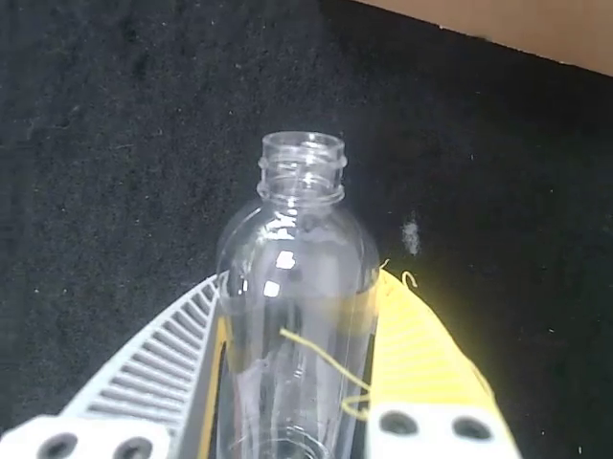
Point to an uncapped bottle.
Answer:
(302,215)

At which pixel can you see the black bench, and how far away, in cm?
(115, 115), 17.1 cm

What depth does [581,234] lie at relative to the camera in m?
0.175

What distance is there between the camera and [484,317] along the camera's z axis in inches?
7.01

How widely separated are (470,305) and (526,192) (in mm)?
50

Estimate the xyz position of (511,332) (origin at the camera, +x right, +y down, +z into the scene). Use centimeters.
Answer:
(8.8, 4.5, 17.9)

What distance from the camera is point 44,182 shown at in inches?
6.83

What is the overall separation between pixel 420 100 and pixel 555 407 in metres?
0.139

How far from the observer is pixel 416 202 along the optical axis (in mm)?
174

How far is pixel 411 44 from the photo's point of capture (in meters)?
0.169

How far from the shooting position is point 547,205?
0.571 ft

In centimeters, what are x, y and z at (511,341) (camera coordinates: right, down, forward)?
(8.9, 4.9, 17.9)

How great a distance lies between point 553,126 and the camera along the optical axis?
0.561 ft

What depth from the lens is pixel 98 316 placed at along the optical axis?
0.178m

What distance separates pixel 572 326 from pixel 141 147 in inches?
7.41
